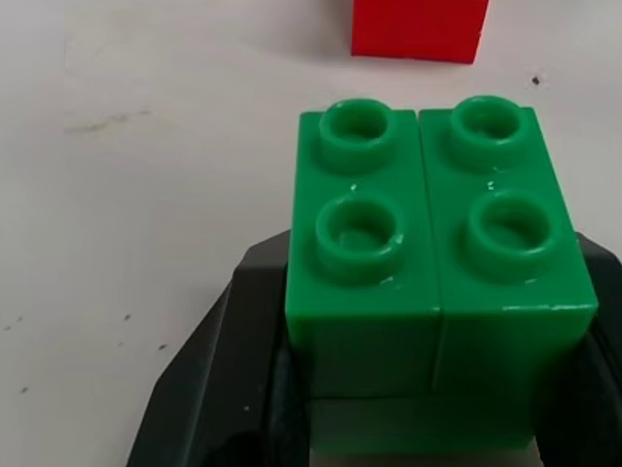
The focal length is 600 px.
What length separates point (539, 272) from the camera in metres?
0.065

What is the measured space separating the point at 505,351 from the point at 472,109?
32 millimetres

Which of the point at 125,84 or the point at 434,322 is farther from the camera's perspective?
the point at 125,84

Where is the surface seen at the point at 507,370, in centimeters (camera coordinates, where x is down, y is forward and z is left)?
(1.6, 7.0, -2.3)

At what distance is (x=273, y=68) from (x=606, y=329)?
0.100 m

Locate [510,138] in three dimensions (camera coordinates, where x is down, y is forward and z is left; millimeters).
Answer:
(-12, 75, -26)

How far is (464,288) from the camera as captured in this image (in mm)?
65

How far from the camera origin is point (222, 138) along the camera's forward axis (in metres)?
0.129

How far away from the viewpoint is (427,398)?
2.97 inches

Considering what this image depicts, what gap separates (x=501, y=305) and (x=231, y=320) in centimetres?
3.1

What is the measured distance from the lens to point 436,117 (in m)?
0.082

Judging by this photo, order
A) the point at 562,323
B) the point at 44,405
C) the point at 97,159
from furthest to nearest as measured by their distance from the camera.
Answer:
the point at 97,159 → the point at 44,405 → the point at 562,323

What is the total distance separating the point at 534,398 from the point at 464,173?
3.0 centimetres

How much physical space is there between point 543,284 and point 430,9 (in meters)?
0.088

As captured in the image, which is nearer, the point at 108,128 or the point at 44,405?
the point at 44,405

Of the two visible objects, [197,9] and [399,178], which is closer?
[399,178]

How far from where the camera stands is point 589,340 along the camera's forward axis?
0.066 meters

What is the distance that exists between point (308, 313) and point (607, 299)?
3.7 centimetres

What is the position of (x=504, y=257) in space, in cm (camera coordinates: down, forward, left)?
(0.2, 6.4, -2.1)

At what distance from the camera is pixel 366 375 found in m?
0.072

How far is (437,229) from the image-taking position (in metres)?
0.070

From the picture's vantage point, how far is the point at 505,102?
0.079 m

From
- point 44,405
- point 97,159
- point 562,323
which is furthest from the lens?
point 97,159
